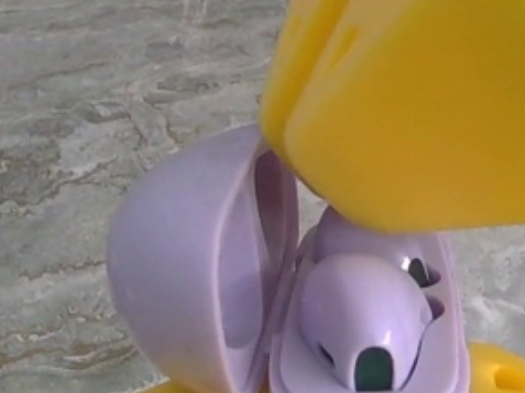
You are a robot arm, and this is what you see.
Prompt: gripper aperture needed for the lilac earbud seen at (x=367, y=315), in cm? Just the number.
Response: 1.3

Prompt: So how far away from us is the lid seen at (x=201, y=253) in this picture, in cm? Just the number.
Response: 6.4

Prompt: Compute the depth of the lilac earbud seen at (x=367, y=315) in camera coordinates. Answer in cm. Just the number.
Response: 6.6

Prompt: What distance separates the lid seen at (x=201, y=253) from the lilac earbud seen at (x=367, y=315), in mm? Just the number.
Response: 16

